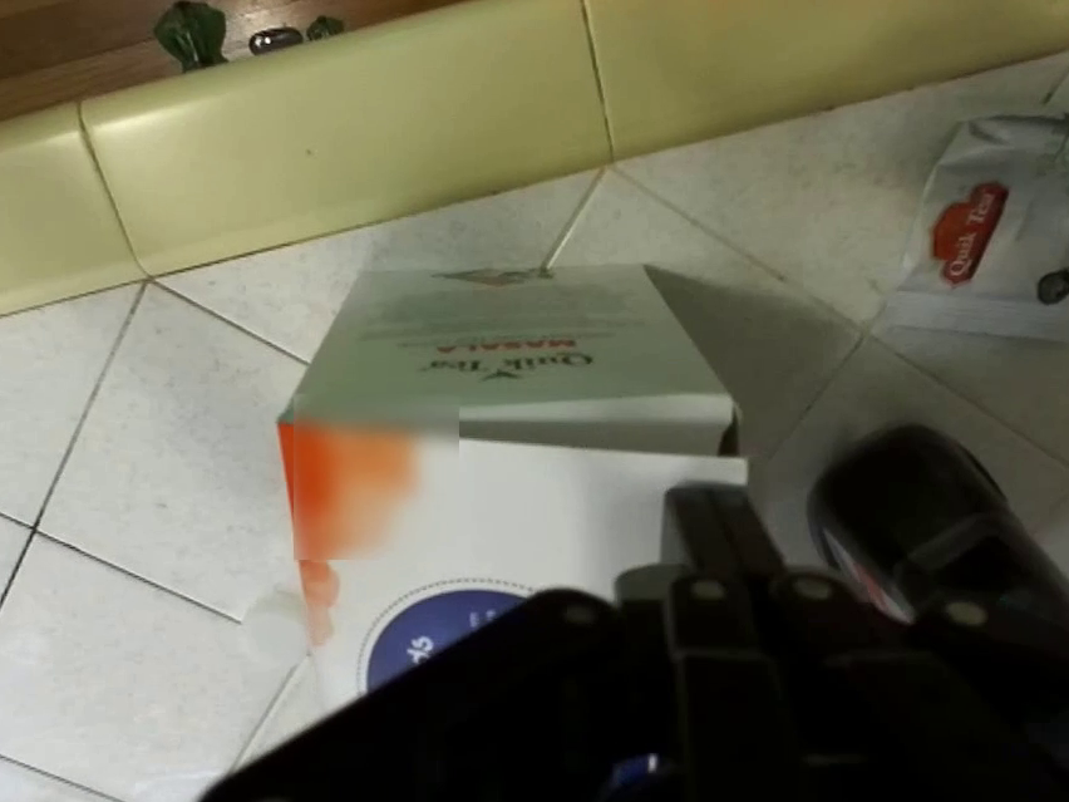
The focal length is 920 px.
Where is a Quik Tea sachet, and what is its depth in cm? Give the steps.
Pixel: (1010, 234)
Edges: (991, 336), (1068, 113)
Size in pixels = √((1068 - 991)² + (336 - 113)²) = 236 px
Actual size ≈ 7.7 cm
Depth = focal length · actual size / size in pixels = 920 · 7.7 / 236 = 30.0 cm
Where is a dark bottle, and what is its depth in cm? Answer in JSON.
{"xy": [941, 526], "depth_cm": 27.1}
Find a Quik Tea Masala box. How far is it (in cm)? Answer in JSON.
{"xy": [494, 353], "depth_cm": 21.6}
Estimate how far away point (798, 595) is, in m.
0.13
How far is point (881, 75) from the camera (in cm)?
28.4
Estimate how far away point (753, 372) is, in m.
0.32
